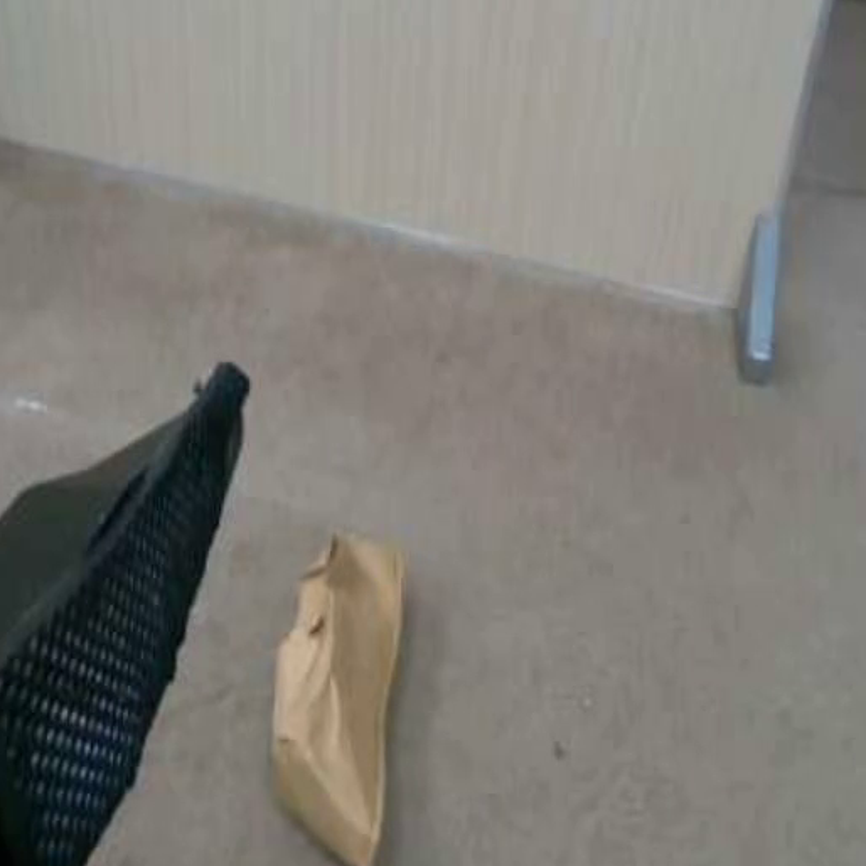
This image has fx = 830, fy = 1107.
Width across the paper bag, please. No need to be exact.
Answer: I'd put it at 8 centimetres.
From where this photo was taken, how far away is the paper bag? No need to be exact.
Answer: 53 centimetres, roughly.
